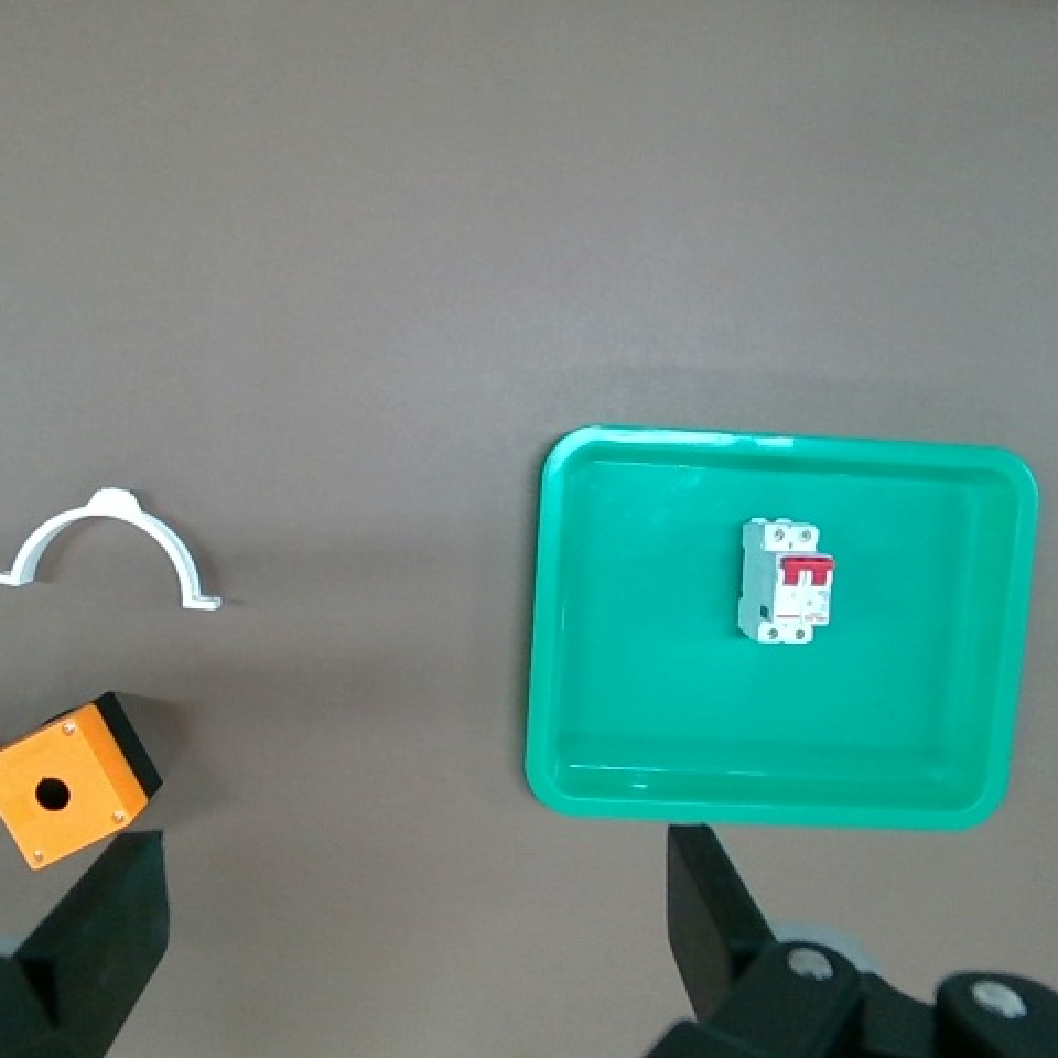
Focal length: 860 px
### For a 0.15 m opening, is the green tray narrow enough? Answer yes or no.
No

